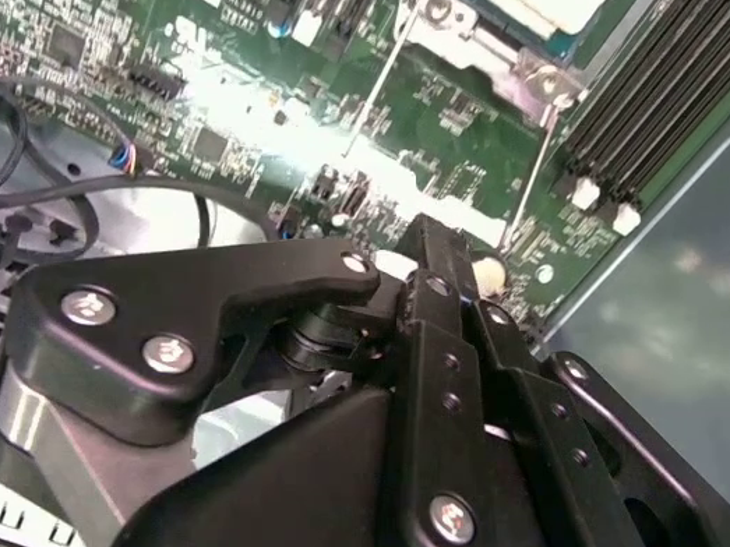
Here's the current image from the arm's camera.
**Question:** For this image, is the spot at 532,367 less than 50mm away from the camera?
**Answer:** no

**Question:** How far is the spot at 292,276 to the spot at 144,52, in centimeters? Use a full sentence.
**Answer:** Taking depth into account, the spot at 292,276 and the spot at 144,52 are 14.7cm apart.

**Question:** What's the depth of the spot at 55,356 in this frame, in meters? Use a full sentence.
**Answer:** Relative to the camera, the spot at 55,356 sits at a depth of 0.066m.

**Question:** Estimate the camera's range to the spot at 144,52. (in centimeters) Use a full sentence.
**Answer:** The spot at 144,52 lies at roughly 20.4cm from the camera.

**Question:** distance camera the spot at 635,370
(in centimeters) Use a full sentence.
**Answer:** From where the picture was taken, the spot at 635,370 is about 21.1cm away.

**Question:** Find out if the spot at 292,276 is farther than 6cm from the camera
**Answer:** yes

